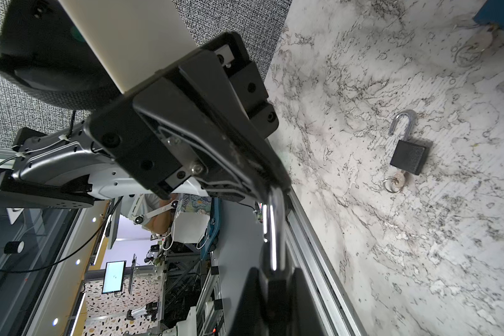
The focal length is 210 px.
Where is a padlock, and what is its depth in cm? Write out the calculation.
Pixel: (409, 157)
Edge pixels: (407, 110), (409, 172)
Apparent size = √((409 - 407)² + (172 - 110)²) = 62 px
Actual size ≈ 6.7 cm
Depth = focal length × actual size / apparent size = 210 × 6.7 / 62 = 22.7 cm
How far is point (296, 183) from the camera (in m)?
0.411
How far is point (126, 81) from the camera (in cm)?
11.3
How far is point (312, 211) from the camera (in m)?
0.361
